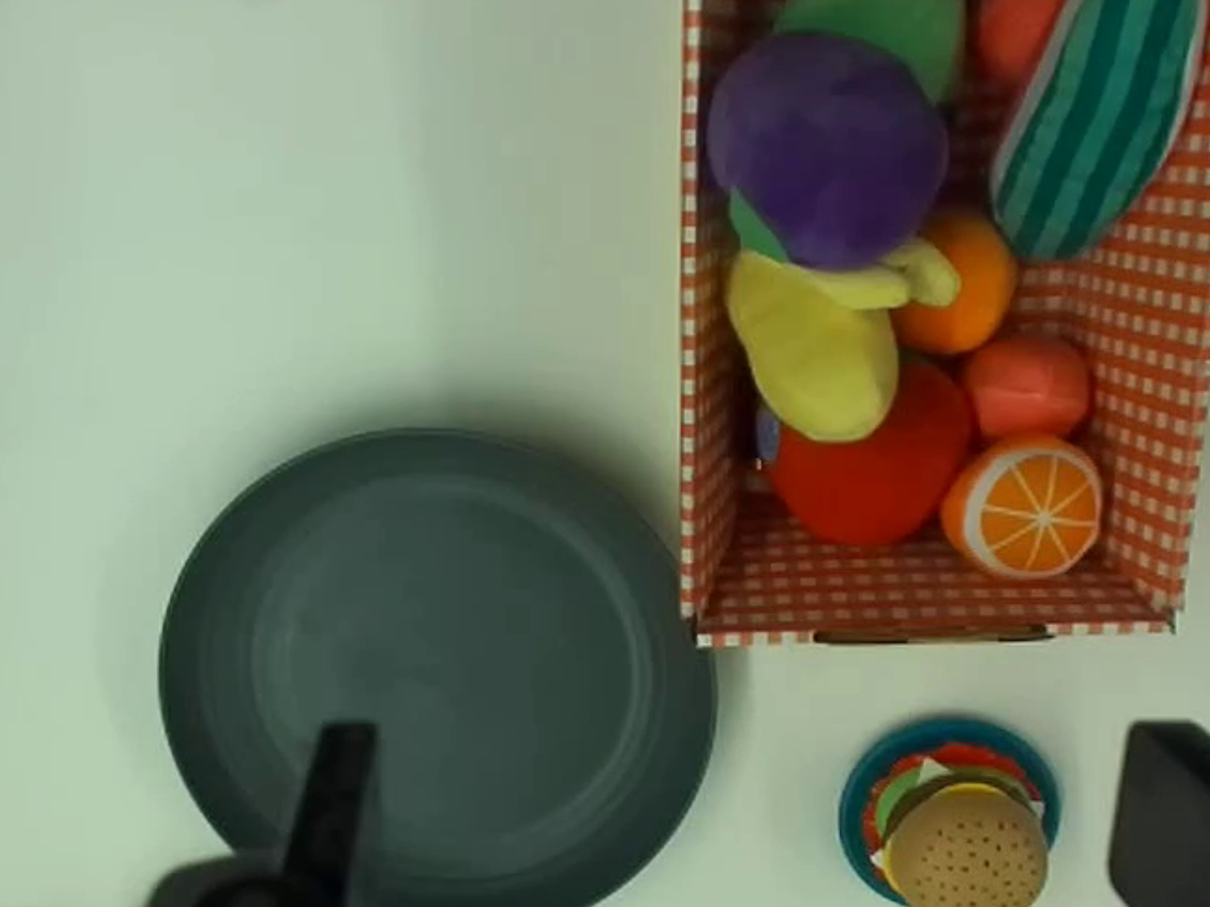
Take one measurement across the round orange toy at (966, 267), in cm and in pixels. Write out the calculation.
Physical size ≈ 5.4 cm
Edges: (934, 353), (985, 217)
Size in the image = √((985 - 934)² + (353 - 217)²) = 145 px
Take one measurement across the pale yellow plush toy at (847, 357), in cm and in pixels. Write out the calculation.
Physical size ≈ 5.6 cm
Edges: (841, 273), (854, 437)
Size in the image = √((854 - 841)² + (437 - 273)²) = 165 px
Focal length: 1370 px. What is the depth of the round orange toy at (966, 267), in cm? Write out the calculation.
Distance = focal length · physical size / size in the image = 1370 · 5.4 / 145 = 51.0 cm
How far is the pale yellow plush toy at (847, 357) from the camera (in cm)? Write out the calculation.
Distance = focal length · physical size / size in the image = 1370 · 5.6 / 165 = 46.5 cm
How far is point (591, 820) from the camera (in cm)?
64.4
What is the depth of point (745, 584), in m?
0.55
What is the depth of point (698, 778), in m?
0.61
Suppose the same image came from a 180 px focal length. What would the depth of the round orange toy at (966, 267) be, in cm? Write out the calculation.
Distance = focal length · physical size / size in the image = 180 · 5.4 / 145 = 6.7 cm
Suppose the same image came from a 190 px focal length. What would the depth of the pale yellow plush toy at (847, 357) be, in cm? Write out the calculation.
Distance = focal length · physical size / size in the image = 190 · 5.6 / 165 = 6.4 cm
